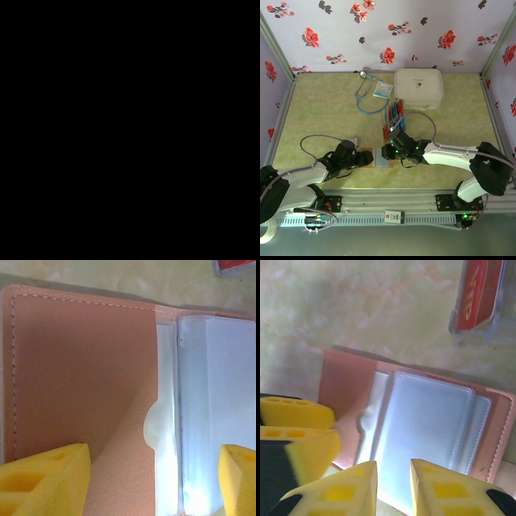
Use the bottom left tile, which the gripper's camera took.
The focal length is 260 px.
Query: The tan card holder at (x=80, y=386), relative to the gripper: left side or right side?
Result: Left.
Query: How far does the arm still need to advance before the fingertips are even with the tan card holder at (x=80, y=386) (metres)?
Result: About 0.011 metres.
